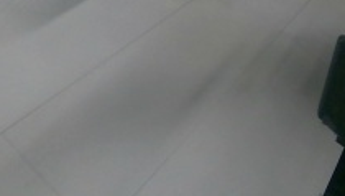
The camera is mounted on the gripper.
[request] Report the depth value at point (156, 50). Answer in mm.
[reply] 327 millimeters
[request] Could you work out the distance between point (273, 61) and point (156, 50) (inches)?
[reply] 5.1 inches
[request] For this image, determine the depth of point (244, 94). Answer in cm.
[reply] 33.8 centimeters
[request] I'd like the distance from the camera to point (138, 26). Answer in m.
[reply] 0.334 meters
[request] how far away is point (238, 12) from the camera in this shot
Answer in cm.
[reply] 40.7 centimeters
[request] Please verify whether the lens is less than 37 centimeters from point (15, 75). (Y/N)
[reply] Y
